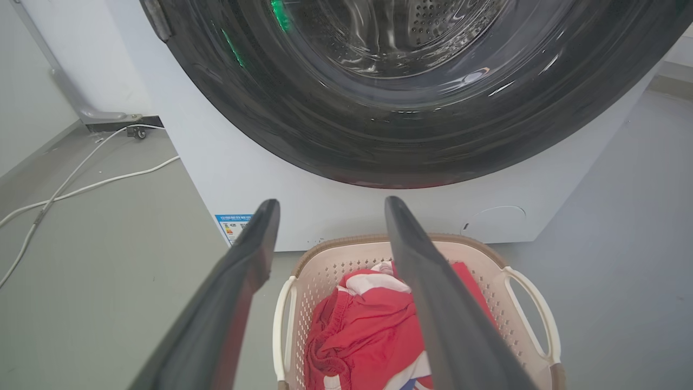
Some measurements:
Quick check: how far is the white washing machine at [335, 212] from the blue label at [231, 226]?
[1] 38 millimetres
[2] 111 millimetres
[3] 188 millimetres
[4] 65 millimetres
[3] 188 millimetres
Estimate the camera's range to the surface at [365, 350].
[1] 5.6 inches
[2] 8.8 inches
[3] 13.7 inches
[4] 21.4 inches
[3] 13.7 inches
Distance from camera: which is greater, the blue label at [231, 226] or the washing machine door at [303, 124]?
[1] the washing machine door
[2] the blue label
[2] the blue label
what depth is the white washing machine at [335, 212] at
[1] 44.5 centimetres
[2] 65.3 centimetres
[1] 44.5 centimetres
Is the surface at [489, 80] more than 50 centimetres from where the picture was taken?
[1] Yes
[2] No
[2] No
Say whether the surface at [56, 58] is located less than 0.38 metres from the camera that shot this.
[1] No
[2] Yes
[1] No
